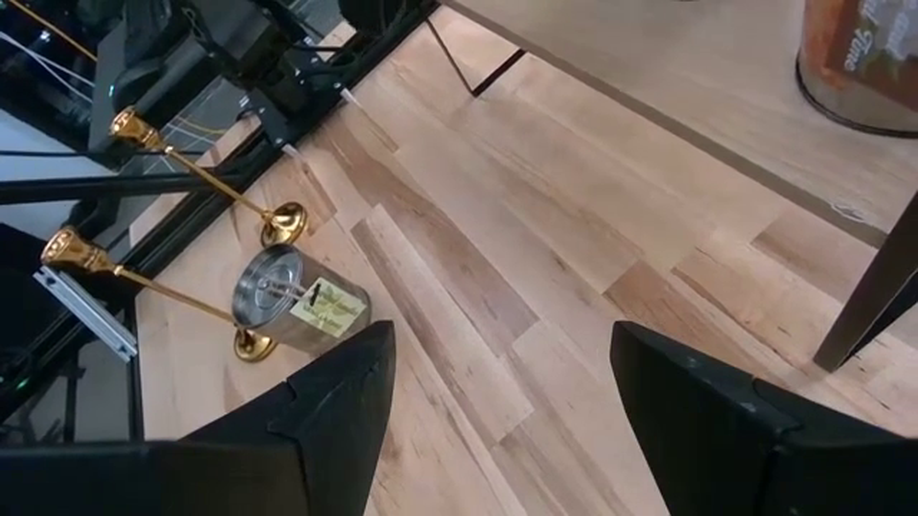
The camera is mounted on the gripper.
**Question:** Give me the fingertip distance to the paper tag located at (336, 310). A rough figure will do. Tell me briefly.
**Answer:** 29cm from the fingertips.

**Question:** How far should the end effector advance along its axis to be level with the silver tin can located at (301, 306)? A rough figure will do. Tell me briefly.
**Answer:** Roughly 23cm.

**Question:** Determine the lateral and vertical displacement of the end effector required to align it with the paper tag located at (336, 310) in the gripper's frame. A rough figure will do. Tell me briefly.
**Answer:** Move the gripper 12cm left and 11cm down.

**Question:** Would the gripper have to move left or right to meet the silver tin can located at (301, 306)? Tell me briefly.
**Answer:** Confirmed: left.

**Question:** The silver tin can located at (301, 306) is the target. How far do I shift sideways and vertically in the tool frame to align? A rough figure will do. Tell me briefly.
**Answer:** It's 14cm left and 10cm down.

